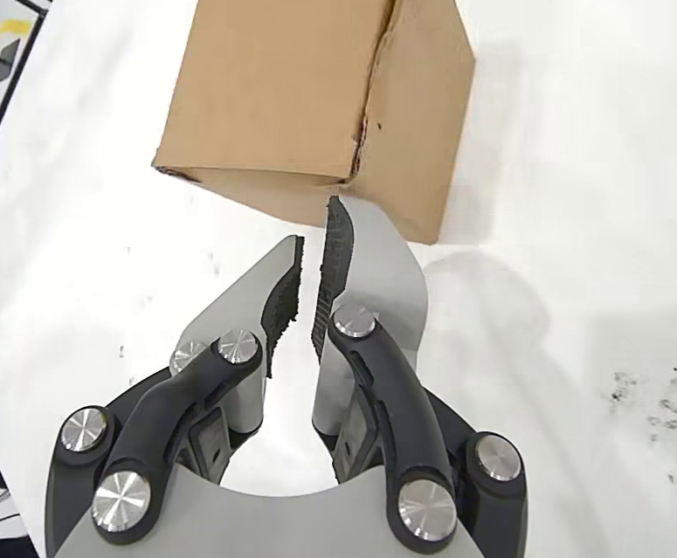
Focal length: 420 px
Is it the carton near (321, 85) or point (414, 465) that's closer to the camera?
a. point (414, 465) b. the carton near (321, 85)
a
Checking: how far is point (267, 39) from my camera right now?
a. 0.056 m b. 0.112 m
b
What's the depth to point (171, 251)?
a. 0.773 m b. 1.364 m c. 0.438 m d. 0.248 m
d
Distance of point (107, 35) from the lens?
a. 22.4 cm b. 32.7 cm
b
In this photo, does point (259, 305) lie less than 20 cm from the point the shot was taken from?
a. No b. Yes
b
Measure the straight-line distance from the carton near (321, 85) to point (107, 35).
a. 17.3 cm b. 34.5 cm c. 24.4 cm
b
